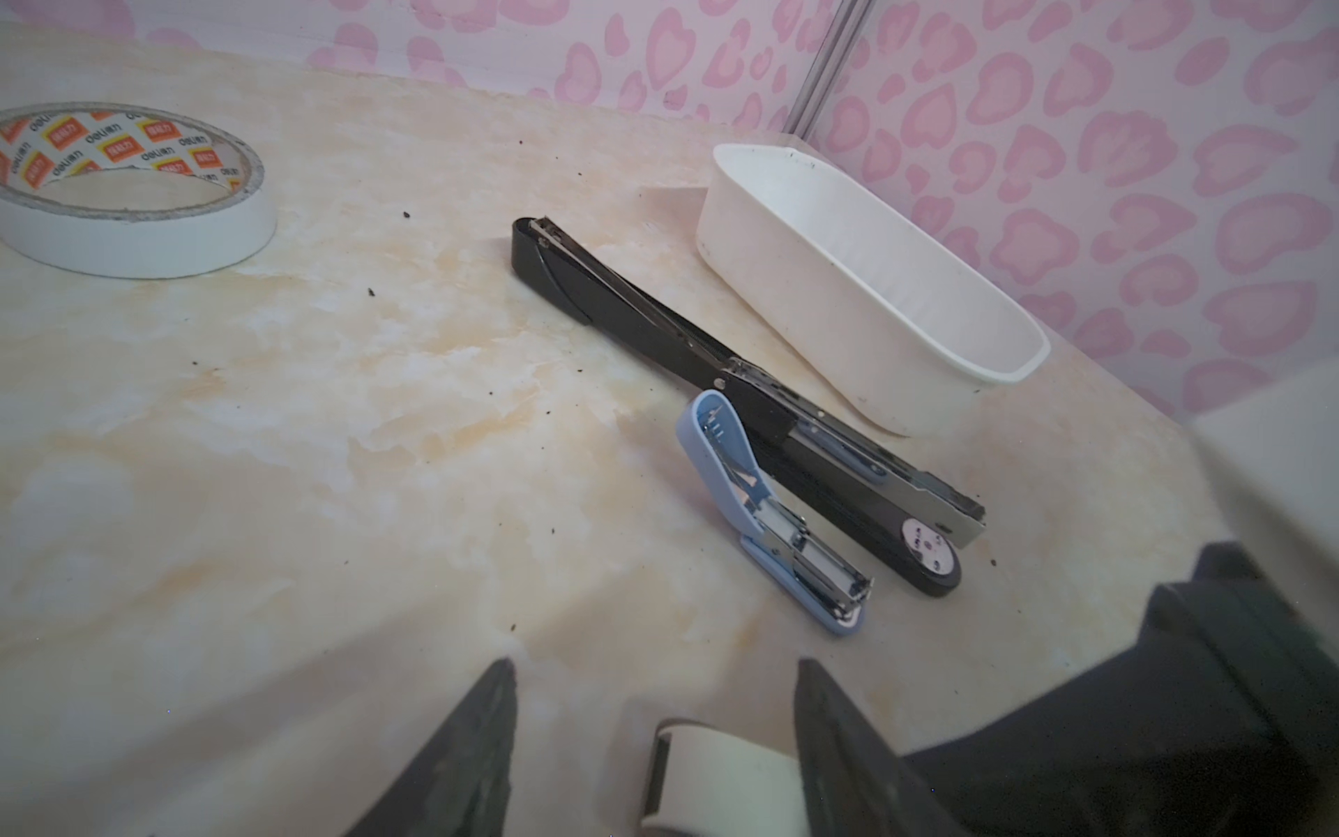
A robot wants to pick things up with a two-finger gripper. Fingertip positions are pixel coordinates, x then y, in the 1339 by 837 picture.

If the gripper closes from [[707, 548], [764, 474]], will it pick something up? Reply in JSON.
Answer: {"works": true}

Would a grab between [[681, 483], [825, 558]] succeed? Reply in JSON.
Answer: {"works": false, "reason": "too_narrow"}

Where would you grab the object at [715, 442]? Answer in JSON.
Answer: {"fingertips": [[730, 590], [771, 466]]}

